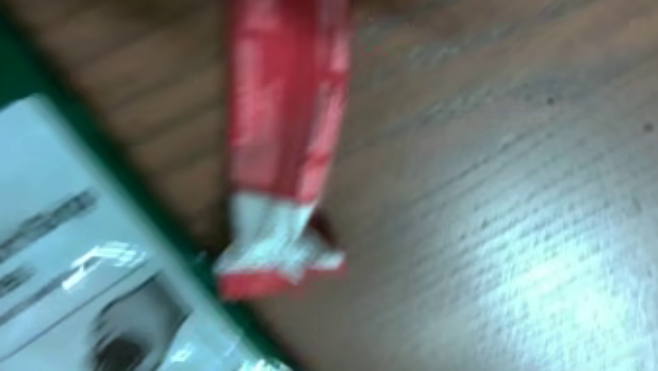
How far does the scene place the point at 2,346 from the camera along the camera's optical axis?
7.03 inches

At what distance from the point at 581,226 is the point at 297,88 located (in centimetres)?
8.7

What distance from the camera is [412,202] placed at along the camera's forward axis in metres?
0.174

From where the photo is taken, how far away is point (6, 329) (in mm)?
177

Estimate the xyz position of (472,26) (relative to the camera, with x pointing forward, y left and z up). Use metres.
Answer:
(0.156, -0.036, 0.040)

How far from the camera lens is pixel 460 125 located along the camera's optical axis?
16.5 centimetres

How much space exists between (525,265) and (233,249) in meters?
0.081

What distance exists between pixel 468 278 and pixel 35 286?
11.3cm

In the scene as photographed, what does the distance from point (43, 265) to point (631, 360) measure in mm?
168

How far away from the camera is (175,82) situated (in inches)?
6.67

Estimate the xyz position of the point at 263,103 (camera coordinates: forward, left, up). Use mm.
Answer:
(163, 16, 20)

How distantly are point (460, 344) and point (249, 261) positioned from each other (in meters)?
0.068

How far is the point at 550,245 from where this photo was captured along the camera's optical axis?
174 mm

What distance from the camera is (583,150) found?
16.4cm

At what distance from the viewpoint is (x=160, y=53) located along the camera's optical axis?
0.167 m

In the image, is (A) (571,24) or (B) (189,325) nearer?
(A) (571,24)

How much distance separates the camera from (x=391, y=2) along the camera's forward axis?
0.157 metres

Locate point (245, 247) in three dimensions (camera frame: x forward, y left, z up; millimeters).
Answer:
(173, 21, -16)

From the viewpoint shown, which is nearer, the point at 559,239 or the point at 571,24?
the point at 571,24

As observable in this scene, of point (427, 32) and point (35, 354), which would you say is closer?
point (427, 32)
